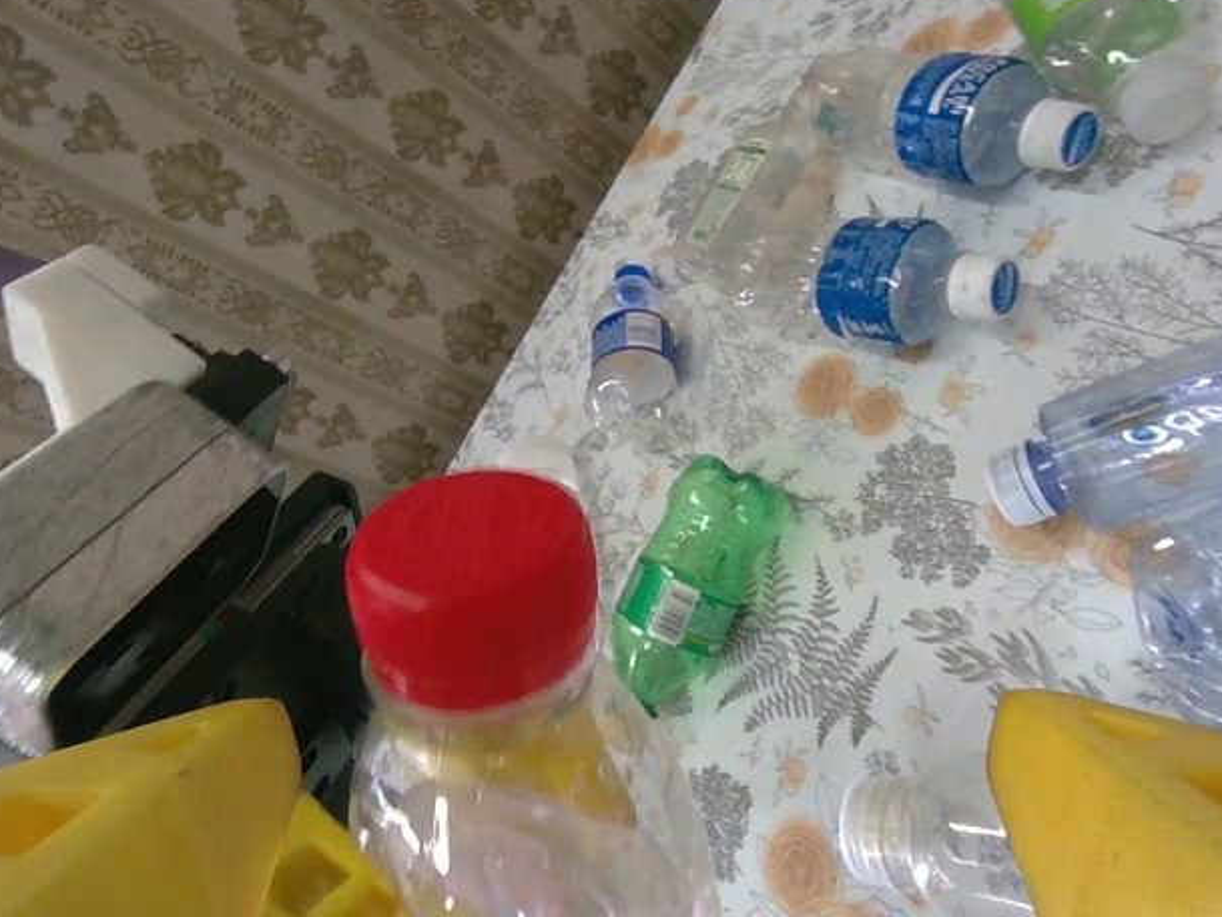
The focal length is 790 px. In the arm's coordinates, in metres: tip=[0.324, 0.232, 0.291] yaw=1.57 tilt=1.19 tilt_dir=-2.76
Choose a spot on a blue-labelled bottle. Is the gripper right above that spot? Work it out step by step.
Blue-labelled bottle: at (970, 119)
Spot straight below the gripper: (1219, 871)
Gap right in the picture: about 0.031 m, ignoring height (the point only appears left of the landing spot because of the viewpoint)
Gap up in the picture: about 0.315 m
Picture right, in the arm's axes = (cos(yaw), sin(yaw)) = (cos(1.57), sin(1.57)) = (0.001, 1.000)
Picture up, in the arm's axes = (-sin(yaw), cos(yaw)) = (-1.000, 0.001)
Move = gap right * picture right + gap up * picture up = 0.031 * (0.001, 1.000) + 0.315 * (-1.000, 0.001) = (-0.315, 0.031) m
Goal = tip + move = (0.324, 0.232) + (-0.315, 0.031) = (0.009, 0.263) m
Distance to move = sqrt((-0.315)^2 + 0.031^2) = 0.317 m
Lined up (within 0.02 m)? 0.317 >= 0.02, so no
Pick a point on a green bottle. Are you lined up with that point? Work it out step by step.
Green bottle: at (679, 606)
Spot straight below the gripper: (1219, 871)
Gap right in the picture: about -0.183 m
Gap up in the picture: about 0.132 m
Picture right, in the arm's axes = (cos(yaw), sin(yaw)) = (cos(1.57), sin(1.57)) = (0.001, 1.000)
Picture up, in the arm's axes = (-sin(yaw), cos(yaw)) = (-1.000, 0.001)
Move = gap right * picture right + gap up * picture up = -0.183 * (0.001, 1.000) + 0.132 * (-1.000, 0.001) = (-0.132, -0.183) m
Goal = tip + move = (0.324, 0.232) + (-0.132, -0.183) = (0.192, 0.049) m
Distance to move = sqrt((-0.132)^2 + (-0.183)^2) = 0.226 m
Lined up (within 0.02 m)? 0.226 >= 0.02, so no
